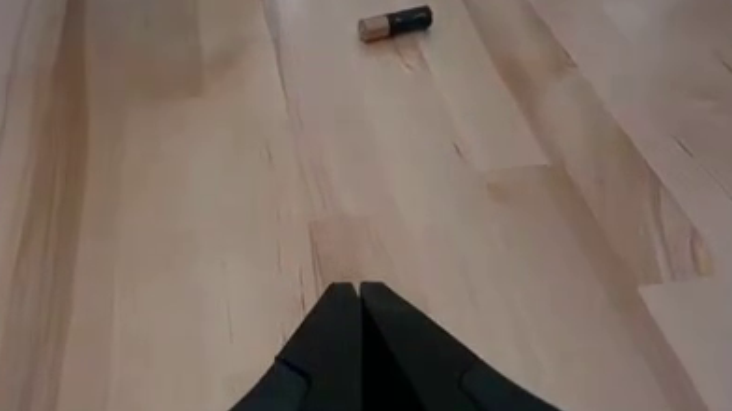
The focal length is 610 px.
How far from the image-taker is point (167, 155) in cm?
31.6

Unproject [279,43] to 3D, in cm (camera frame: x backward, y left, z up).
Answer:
(-38.9, 5.7, 10.5)

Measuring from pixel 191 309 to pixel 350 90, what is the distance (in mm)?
167

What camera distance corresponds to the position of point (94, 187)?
29.9 cm

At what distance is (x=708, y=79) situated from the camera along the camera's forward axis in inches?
15.41

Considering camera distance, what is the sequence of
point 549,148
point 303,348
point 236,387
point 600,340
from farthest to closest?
1. point 549,148
2. point 600,340
3. point 236,387
4. point 303,348

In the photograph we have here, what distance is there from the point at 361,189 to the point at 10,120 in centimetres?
20.5

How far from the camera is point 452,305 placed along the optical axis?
26.9 cm

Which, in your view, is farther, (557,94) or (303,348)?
(557,94)

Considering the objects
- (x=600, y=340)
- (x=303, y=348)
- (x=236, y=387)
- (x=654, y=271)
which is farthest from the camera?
(x=654, y=271)

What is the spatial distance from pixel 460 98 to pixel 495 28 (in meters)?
0.080

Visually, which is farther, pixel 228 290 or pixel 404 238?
pixel 404 238

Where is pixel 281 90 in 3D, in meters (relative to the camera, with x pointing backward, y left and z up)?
(-0.357, 0.051, 0.068)

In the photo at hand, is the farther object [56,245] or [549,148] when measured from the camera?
[549,148]

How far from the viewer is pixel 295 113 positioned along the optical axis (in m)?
0.346

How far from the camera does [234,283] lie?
268 mm

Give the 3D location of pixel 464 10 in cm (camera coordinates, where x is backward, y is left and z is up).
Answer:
(-42.6, -6.6, 13.5)

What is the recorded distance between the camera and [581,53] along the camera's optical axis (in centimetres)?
40.2

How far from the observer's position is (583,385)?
0.249 m

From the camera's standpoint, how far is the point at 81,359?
237 mm

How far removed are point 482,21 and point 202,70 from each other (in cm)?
19.1

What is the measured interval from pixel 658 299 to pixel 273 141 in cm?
20.2

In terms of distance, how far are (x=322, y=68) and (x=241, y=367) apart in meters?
0.201
